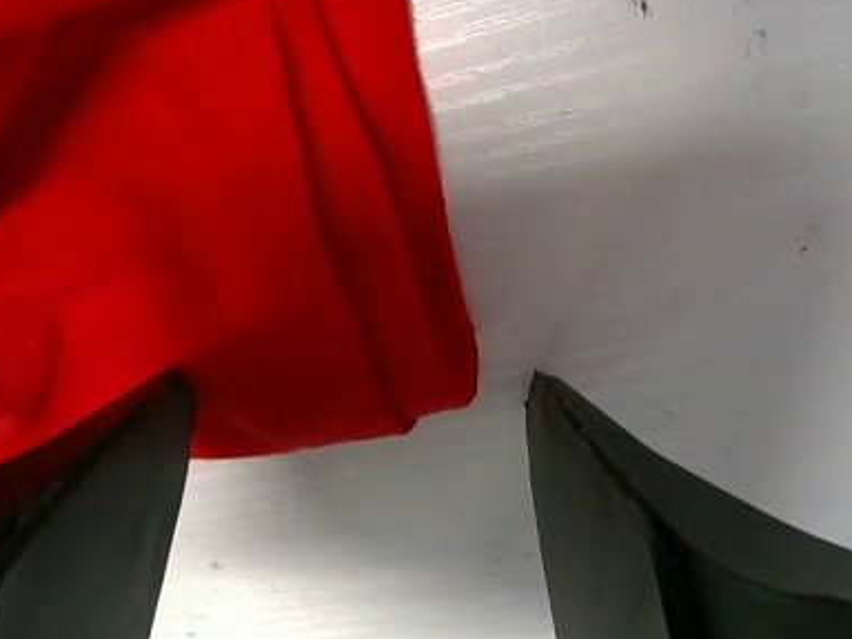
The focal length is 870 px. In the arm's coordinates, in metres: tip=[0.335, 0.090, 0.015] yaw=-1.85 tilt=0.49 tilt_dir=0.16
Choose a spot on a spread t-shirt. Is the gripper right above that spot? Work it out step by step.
Spread t-shirt: at (18, 43)
Going straight down, the gripper lands at: (362, 388)
Gap right in the image ≈ -0.046 m
Gap up in the image ≈ 0.060 m
Image right, in the arm's axes = (cos(yaw), sin(yaw)) = (cos(-1.85), sin(-1.85)) = (-0.276, -0.961)
Image up, in the arm's axes = (-sin(yaw), cos(yaw)) = (0.961, -0.276)
Move = gap right * image right + gap up * image up = -0.046 * (-0.276, -0.961) + 0.060 * (0.961, -0.276) = (0.070, 0.028) m
Target = tip + move = (0.335, 0.090) + (0.070, 0.028) = (0.405, 0.118) m
Length of the move = sqrt(0.070^2 + 0.028^2) = 0.075 m
Lined up (within 0.02 m)? 0.075 >= 0.02, so no
